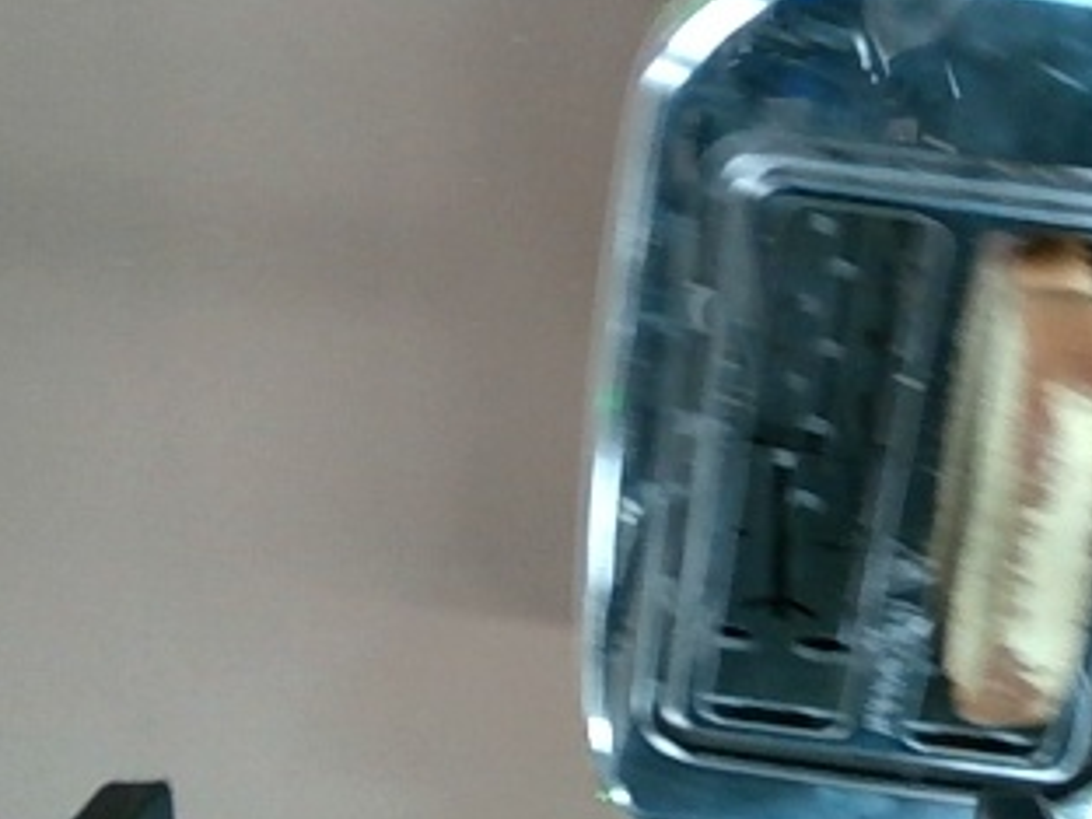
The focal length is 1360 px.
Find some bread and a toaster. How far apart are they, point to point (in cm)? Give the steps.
Bread: at (1037, 481), depth ≈ 27.2 cm
Toaster: at (740, 183), depth ≈ 28.8 cm
Offset in the image plane ≈ 8.5 cm
Depth offset = 28.8 − 27.2 = 1.6 cm
Distance = √(offset in the image plane² + depth offset²) = √(8.5² + 1.6²) = 8.6 cm
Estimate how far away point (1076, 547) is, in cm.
27.5
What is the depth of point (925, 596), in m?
0.33
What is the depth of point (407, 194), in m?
0.49
